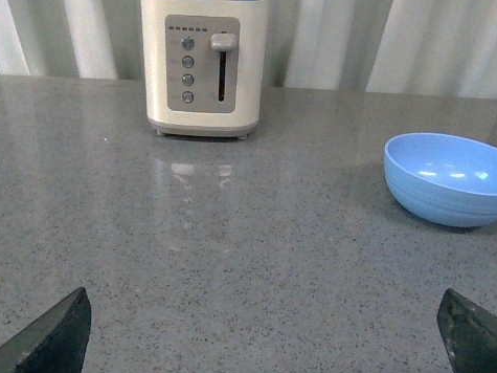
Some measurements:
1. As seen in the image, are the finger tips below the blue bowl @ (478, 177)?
Yes.
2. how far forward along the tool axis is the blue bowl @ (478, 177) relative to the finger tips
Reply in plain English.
Projected onto the approach axis, the distance from the fingertips to the blue bowl comes to 31.3 cm.
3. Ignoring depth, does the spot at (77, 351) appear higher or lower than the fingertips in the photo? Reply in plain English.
The spot at (77, 351) is lower in the photo.
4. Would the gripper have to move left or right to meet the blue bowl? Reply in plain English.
Relative to my fingers, the blue bowl is on my right.
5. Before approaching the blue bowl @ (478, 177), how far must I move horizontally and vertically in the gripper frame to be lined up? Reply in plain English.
To center the blue bowl @ (478, 177) on the tool axis, the gripper moves 25.8 cm to the right and 11.1 cm down.
